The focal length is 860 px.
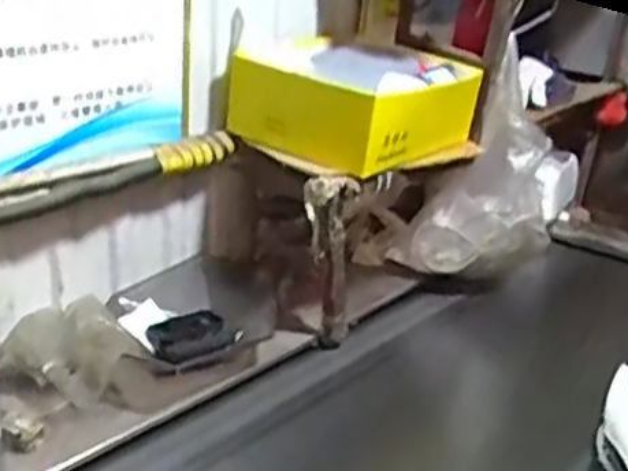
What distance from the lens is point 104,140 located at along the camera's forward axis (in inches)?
42.28

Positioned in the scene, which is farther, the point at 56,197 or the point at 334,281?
the point at 334,281

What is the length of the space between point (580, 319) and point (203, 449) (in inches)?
26.25

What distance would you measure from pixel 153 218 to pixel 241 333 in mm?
210

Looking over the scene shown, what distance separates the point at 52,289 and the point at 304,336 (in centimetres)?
35.8

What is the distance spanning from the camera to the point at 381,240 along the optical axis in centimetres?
139.5

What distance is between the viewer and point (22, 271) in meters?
1.10

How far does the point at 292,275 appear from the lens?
1340 millimetres

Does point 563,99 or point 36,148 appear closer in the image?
point 36,148

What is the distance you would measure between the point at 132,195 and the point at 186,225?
5.08 inches

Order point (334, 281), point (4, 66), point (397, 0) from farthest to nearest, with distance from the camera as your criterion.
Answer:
point (397, 0) > point (334, 281) > point (4, 66)

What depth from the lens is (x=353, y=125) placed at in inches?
43.73

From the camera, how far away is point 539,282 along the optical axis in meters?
1.39

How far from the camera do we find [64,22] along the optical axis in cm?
101.1

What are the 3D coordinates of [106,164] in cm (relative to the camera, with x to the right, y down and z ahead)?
(-26.4, -8.9, 108.6)

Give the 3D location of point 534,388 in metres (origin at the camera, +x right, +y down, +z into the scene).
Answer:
(0.363, 0.251, 1.407)

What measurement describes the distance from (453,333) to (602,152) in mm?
442

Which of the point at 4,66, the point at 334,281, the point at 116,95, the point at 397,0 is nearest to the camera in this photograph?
the point at 4,66

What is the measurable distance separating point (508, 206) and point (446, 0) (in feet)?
1.15

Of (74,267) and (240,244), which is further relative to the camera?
(240,244)

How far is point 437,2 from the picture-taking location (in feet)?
4.55

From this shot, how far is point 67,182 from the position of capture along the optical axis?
3.490 ft

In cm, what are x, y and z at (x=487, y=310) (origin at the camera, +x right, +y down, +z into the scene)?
(28.2, 12.1, 138.8)
